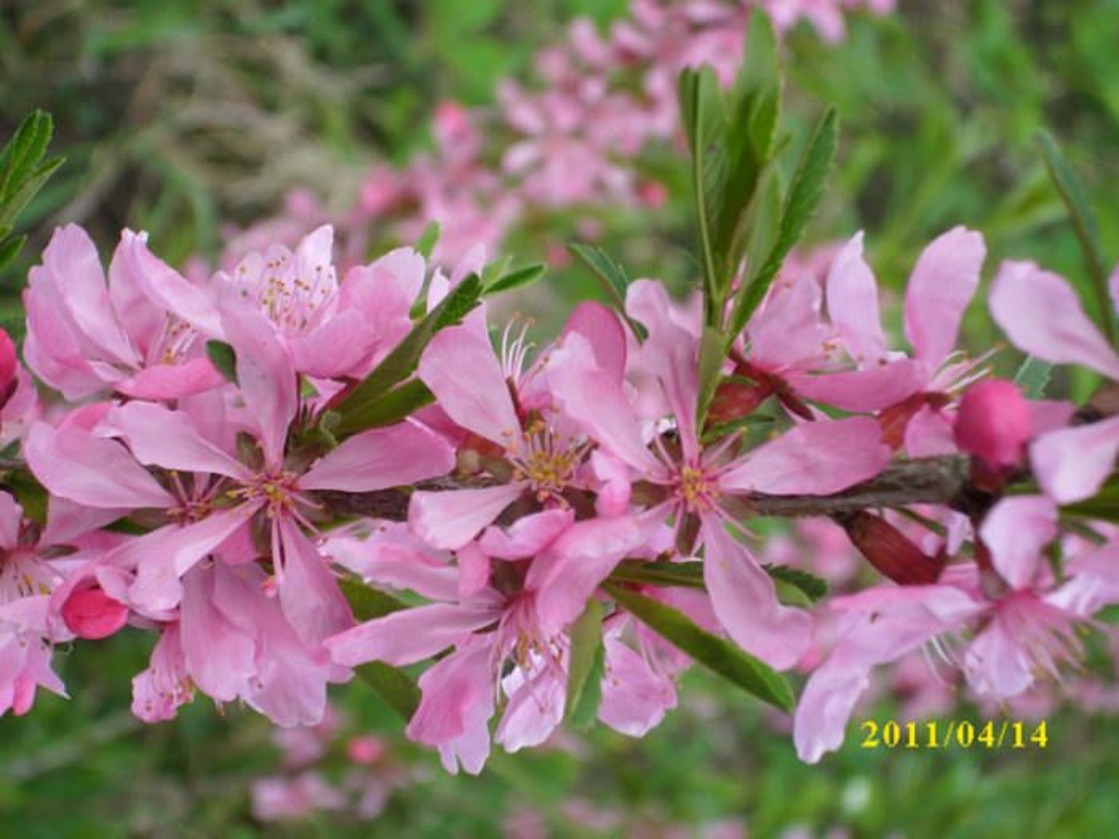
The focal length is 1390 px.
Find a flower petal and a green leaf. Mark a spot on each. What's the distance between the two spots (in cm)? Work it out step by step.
Flower petal: at (812, 459), depth ≈ 11.3 cm
Green leaf: at (750, 151), depth ≈ 10.9 cm
Offset across the image ≈ 2.5 cm
Depth offset = 11.3 − 10.9 = 0.4 cm
Straight-line distance = √(offset across the image² + depth offset²) = √(2.5² + 0.4²) = 2.5 cm
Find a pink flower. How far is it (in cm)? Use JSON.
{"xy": [713, 469], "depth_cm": 12.1}
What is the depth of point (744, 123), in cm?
11.0
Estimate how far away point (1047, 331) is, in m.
0.102
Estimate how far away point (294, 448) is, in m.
0.123
